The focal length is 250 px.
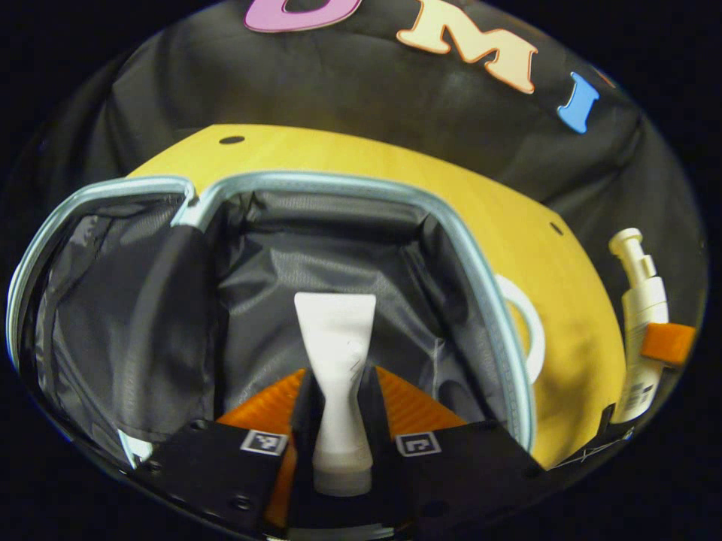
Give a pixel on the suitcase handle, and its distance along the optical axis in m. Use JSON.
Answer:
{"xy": [535, 332], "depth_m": 0.171}

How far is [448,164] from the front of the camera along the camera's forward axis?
517 millimetres

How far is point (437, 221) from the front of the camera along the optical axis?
0.204 metres

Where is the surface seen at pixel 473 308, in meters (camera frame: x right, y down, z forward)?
(0.086, 0.032, 0.168)

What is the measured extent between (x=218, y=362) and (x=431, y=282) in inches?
7.47

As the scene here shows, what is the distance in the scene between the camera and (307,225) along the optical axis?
20.4 centimetres

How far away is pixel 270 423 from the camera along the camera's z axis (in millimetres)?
71

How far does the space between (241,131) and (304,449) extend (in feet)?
1.890

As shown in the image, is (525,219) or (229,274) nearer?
(229,274)

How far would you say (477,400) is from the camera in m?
0.140

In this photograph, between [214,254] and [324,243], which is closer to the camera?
[214,254]

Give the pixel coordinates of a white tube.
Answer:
(335, 338)

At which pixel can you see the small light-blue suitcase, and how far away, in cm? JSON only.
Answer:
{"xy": [467, 248], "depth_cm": 18.1}

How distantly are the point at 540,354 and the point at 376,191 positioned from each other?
216mm

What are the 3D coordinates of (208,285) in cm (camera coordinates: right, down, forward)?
(-10.3, 1.2, 13.9)

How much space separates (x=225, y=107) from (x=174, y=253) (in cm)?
54.4

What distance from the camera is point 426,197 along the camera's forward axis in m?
0.197

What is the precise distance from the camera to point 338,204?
0.631 feet

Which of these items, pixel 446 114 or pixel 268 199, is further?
pixel 446 114

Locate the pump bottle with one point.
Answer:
(640, 330)

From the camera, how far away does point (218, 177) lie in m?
0.264
